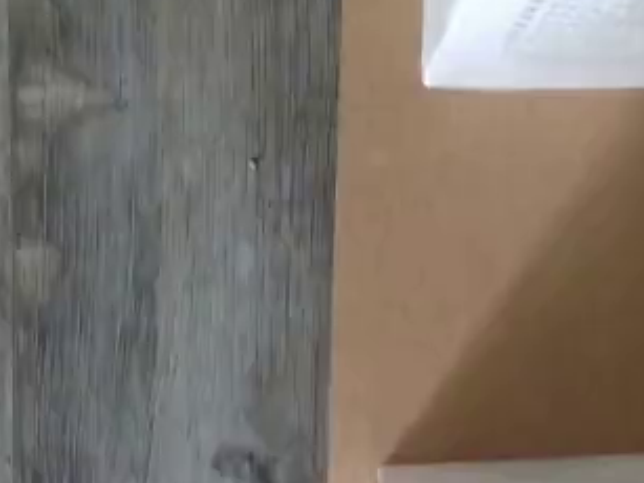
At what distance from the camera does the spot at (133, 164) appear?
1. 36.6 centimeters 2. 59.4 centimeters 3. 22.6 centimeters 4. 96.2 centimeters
1.
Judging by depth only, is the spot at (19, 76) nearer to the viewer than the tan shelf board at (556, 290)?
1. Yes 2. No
2.
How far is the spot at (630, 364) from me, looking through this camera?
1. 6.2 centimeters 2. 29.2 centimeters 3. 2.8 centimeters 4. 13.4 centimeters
2.
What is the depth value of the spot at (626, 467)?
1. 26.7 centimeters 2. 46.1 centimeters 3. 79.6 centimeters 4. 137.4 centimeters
1.
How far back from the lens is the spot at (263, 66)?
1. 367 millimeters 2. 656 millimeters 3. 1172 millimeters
1.
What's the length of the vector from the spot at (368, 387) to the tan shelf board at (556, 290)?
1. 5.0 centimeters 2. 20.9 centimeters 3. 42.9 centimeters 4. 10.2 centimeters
1.
